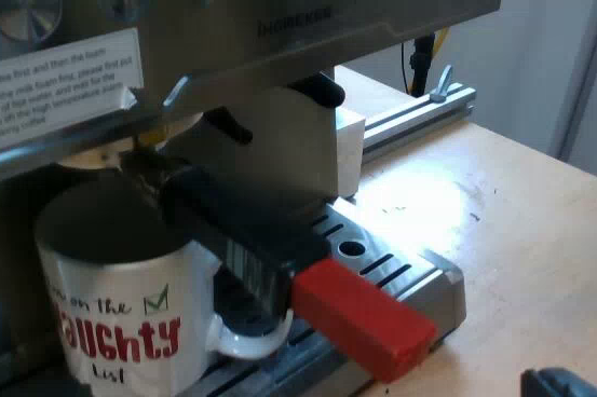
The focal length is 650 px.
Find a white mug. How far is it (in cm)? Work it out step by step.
Position in the image: (141, 331)
Edge pixels: (35, 233), (207, 365)
Apparent span = √((207 - 35)² + (365 - 233)²) = 217 px
Actual span ≈ 11.4 cm
Depth = focal length × actual span / apparent span = 650 × 11.4 / 217 = 34.1 cm
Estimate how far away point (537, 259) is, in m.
0.56
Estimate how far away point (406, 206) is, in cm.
61.5
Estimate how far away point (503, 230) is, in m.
0.59
